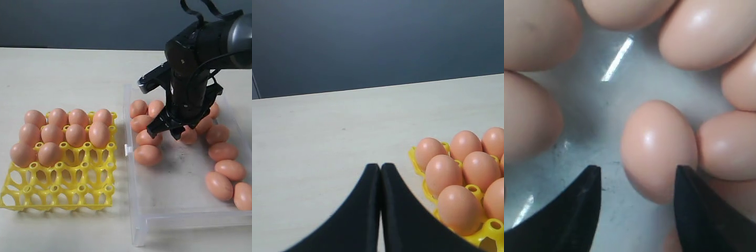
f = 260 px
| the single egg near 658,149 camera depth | 0.125 meters |
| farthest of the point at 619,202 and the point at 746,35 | the point at 619,202 |
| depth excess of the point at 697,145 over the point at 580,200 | 0.062 meters |
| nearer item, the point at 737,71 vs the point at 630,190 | the point at 737,71 |
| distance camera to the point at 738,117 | 0.147 meters |
